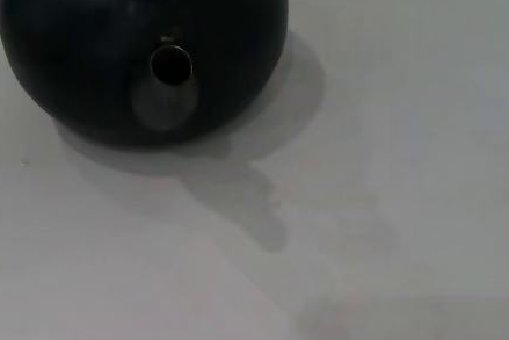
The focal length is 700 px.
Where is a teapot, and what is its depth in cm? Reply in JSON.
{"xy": [143, 45], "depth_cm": 27.7}
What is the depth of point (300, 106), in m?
0.35
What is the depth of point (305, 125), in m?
0.34
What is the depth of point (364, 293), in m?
0.28
